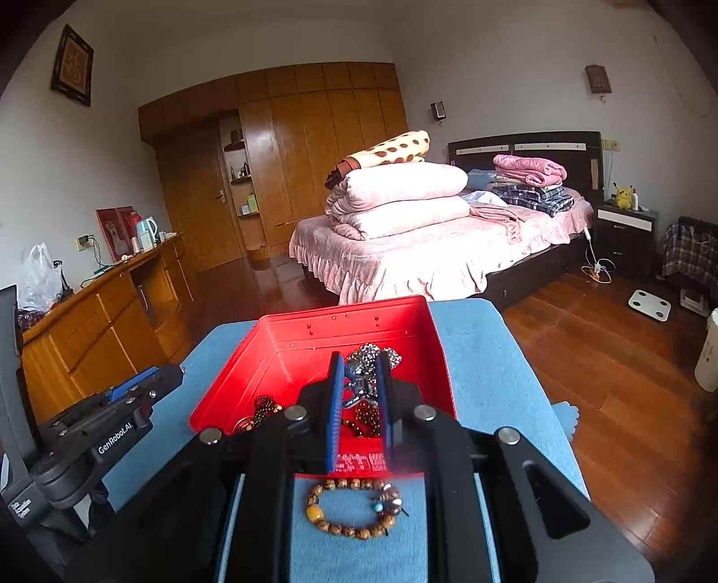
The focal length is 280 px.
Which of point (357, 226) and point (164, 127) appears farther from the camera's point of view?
point (164, 127)

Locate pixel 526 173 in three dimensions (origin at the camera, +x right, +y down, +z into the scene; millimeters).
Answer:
(1004, -728, 1327)

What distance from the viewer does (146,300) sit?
130.3 cm

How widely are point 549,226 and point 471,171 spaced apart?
59.13 inches

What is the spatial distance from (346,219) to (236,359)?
108.8 centimetres

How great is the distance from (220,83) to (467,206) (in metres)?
3.313

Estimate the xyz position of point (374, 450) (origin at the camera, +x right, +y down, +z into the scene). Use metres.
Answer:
(0.011, 0.117, 0.182)

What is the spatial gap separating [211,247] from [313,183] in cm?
169.1

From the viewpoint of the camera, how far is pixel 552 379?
816 millimetres

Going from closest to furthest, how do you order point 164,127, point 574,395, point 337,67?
point 574,395
point 164,127
point 337,67

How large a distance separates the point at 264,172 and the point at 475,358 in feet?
11.065

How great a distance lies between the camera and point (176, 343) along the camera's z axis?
139.1cm

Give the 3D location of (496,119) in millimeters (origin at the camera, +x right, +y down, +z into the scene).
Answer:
(1386, -1773, 2136)

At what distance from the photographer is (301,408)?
78mm

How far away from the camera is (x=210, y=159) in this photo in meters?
3.056

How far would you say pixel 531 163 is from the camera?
4.189 feet

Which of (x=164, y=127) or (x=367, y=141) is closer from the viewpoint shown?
(x=164, y=127)

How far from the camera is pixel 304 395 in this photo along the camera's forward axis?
0.089 m

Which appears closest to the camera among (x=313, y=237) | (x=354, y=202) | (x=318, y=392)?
(x=318, y=392)

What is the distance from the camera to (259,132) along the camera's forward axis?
2796mm

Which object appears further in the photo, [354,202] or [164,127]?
[164,127]

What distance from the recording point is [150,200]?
2.505 meters

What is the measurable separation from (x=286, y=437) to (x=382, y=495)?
0.173 meters
